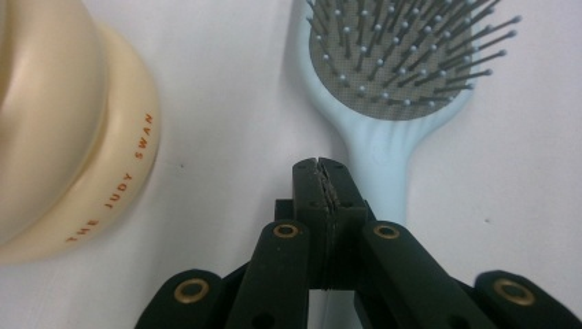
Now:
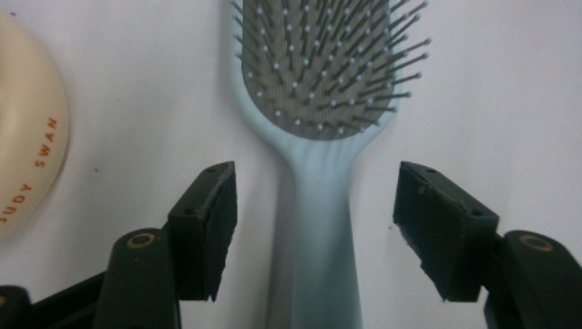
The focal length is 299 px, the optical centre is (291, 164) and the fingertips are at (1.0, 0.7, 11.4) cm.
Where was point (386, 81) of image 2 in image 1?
[464, 55]
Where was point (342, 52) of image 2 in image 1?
[418, 21]
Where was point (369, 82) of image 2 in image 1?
[446, 55]
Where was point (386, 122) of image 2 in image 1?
[463, 103]
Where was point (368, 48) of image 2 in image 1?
[448, 18]
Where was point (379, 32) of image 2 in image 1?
[462, 2]
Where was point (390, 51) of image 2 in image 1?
[473, 24]
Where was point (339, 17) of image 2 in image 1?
out of view
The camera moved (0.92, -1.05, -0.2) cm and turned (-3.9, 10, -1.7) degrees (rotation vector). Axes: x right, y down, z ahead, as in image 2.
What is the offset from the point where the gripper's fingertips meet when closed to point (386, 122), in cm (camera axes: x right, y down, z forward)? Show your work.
Match in image 1: (463, 103)
Lens distortion: small
Corrected for the turn = (463, 103) rotated by (3.9, -10, 1.7) degrees = (403, 91)
Disparity in y = 91 - 122 = -31 px
Pixels from centre = 91 - 164 = -73 px
Depth = (focal length * move down - pixels from centre * move ahead) / disparity = (299 * (-1.05) - (-73) * (-0.2)) / (-31) = (-313.95 - 14.6) / (-31) = -328.55 / (-31) = 10.6 cm
Right of the camera = (x - centre x) * depth / focal length = (386 - 291) * 10.6 / 299 = 3.4 cm
Down from the camera = (y - centre y) * depth / focal length = (122 - 164) * 10.6 / 299 = -1.5 cm
Offset = (right, down, depth) - fingertips = (3.4, -1.5, 10.6) - (1.0, 0.7, 11.4) = (2.4, -2.2, -0.8) cm
If I closed now, would that point be between the fingertips? no
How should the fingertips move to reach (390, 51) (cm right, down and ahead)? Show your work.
Match in image 1: (473, 24)
Lens distortion: small
Corrected for the turn = (473, 24) rotated by (3.9, -10, 1.7) degrees = (416, 16)
Disparity in y = 16 - 51 = -35 px
Pixels from centre = 16 - 164 = -148 px
Depth = (focal length * move down - pixels from centre * move ahead) / disparity = (299 * (-1.05) - (-148) * (-0.2)) / (-35) = (-313.95 - 29.6) / (-35) = -343.55 / (-35) = 9.8 cm
Right of the camera = (x - centre x) * depth / focal length = (390 - 291) * 9.8 / 299 = 3.2 cm
Down from the camera = (y - centre y) * depth / focal length = (51 - 164) * 9.8 / 299 = -3.7 cm
Offset = (right, down, depth) - fingertips = (3.2, -3.7, 9.8) - (1.0, 0.7, 11.4) = (2.2, -4.4, -1.6) cm
If I closed now, would that point be between the fingertips? no
